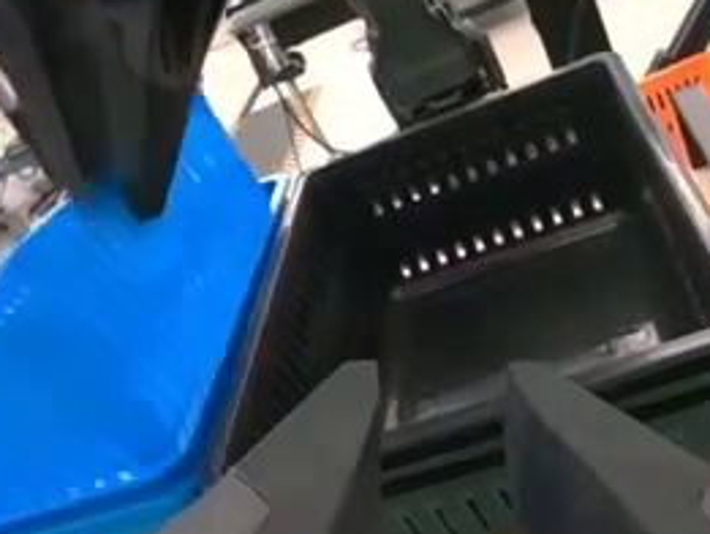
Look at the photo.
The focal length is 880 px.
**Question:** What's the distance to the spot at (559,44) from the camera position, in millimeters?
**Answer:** 1068 mm

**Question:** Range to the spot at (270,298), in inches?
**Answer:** 10.1 in

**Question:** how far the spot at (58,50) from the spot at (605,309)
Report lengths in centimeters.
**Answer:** 17.7 cm

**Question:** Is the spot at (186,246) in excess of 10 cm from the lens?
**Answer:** Yes

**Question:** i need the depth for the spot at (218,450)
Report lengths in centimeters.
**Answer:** 20.4 cm

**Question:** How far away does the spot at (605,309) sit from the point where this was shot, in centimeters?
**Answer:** 27.8 cm

